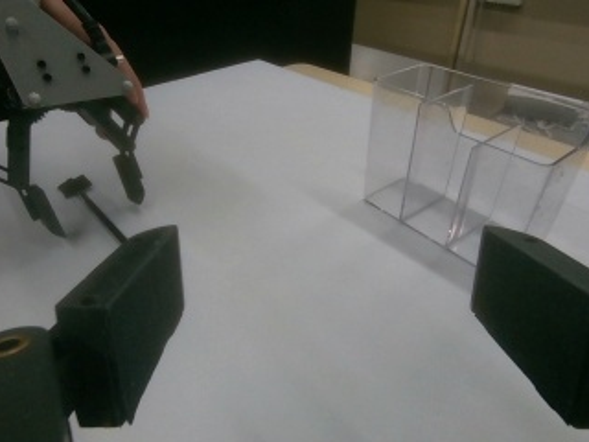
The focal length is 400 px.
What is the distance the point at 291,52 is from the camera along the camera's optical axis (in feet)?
4.005

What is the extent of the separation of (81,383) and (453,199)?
24.6cm

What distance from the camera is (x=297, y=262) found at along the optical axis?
0.281 meters

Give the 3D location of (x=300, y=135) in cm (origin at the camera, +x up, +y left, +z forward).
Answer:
(9.4, -0.7, 44.1)

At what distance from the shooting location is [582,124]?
0.775 feet

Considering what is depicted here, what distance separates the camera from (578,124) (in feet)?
0.780

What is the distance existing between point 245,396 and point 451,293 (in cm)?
14.2

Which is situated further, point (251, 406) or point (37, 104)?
point (37, 104)

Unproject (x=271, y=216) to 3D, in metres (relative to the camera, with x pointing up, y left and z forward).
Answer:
(0.004, 0.019, 0.325)

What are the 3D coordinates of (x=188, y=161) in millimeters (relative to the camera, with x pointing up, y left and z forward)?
(60, 106, 398)

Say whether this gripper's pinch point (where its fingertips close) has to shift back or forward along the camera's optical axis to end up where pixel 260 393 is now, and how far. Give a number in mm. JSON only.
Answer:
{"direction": "forward", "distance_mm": 91}

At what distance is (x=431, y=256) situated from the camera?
283mm

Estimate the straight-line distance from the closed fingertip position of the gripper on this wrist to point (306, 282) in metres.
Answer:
0.157

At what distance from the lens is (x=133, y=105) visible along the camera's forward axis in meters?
0.299

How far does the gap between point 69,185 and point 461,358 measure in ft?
1.096

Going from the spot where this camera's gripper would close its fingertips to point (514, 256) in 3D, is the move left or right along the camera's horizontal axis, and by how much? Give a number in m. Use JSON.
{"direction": "right", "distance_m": 0.038}

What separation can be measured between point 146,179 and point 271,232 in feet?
0.473

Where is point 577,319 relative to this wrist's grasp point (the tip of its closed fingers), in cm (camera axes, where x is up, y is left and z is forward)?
(-1.0, -4.0, -4.4)

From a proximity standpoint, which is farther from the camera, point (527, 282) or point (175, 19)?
point (175, 19)

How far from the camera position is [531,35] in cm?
138.6

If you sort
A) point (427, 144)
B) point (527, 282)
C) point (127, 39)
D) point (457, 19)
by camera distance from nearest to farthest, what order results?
point (527, 282) → point (427, 144) → point (127, 39) → point (457, 19)

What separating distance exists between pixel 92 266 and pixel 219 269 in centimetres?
9.1

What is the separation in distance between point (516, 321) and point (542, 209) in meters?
0.177

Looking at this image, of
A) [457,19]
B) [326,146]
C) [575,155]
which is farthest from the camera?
[457,19]

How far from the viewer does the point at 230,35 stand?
104.5cm

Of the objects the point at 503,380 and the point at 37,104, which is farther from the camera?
the point at 37,104

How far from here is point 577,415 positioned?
0.070m
